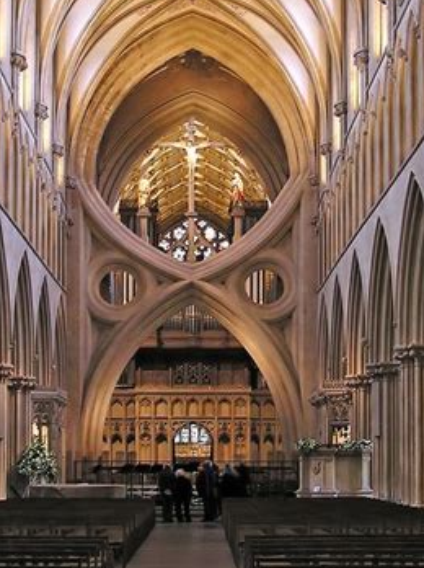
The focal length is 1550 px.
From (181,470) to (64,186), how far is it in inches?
468

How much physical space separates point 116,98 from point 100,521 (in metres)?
30.7

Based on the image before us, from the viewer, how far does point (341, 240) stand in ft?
145

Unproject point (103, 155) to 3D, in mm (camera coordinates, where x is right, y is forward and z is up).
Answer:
(-3979, 56691, 4694)

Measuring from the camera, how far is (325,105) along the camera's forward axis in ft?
155

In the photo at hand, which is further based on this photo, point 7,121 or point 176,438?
point 176,438

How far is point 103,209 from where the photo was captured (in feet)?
171

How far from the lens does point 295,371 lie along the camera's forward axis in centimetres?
5181

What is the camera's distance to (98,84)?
169 ft

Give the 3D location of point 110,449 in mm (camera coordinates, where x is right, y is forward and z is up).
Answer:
(-4034, 61640, -6538)

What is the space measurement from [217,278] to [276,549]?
36.3m

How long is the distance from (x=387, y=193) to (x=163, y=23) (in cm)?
1962

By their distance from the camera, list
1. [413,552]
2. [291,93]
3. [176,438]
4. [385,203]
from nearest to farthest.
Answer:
[413,552]
[385,203]
[291,93]
[176,438]

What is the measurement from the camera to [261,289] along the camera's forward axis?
219 ft

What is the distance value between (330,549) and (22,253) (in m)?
25.3

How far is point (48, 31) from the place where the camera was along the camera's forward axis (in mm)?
42463

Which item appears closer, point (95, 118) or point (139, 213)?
point (95, 118)

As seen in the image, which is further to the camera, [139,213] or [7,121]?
[139,213]

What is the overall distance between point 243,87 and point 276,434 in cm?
1501

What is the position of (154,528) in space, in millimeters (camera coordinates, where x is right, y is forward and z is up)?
(-1399, 37713, -5875)

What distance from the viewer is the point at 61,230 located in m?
49.9

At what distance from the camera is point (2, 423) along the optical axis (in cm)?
3694

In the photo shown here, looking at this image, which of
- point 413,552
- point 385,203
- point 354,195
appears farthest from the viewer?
point 354,195
